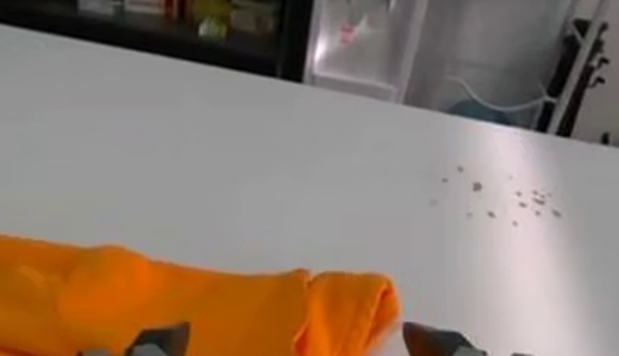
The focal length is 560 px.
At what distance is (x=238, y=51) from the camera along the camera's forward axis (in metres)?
1.716

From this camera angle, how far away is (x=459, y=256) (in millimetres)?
428

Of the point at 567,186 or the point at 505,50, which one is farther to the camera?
the point at 505,50

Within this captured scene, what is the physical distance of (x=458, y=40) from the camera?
6.034 feet

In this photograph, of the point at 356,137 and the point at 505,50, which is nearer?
the point at 356,137

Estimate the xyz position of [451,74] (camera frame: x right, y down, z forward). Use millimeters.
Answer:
(461, -338, 1878)

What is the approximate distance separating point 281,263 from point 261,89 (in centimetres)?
29.5

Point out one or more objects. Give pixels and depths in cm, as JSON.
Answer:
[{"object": "orange T-shirt", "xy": [148, 304], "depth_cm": 33.2}]

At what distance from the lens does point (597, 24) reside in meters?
1.480

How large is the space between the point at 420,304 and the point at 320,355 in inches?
3.88

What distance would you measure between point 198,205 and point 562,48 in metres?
1.698

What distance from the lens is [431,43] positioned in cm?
179.5

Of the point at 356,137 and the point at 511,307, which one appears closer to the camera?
the point at 511,307

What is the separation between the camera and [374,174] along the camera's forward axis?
0.512 metres

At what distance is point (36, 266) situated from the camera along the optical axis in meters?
0.339

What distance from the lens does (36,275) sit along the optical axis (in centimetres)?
32.9

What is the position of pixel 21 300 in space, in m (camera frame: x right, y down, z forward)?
(-0.171, 0.072, 0.314)

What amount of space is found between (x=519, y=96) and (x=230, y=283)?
5.814 feet
